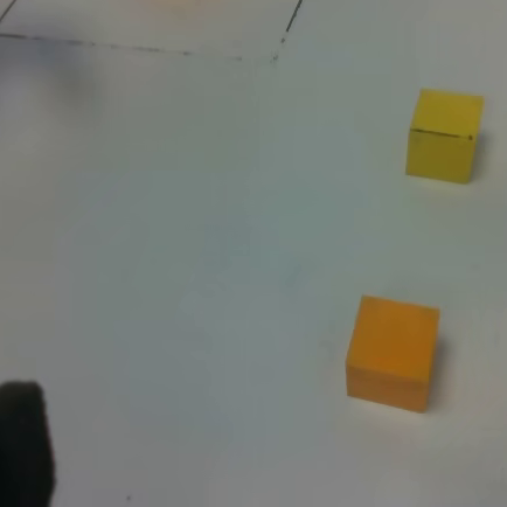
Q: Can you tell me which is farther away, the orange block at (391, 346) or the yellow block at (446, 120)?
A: Of the orange block at (391, 346) and the yellow block at (446, 120), the camera is farther from the yellow block.
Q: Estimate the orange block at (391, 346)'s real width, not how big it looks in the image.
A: The estimated width of the orange block at (391, 346) is 0.040 metres.
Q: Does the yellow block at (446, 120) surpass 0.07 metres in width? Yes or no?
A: No
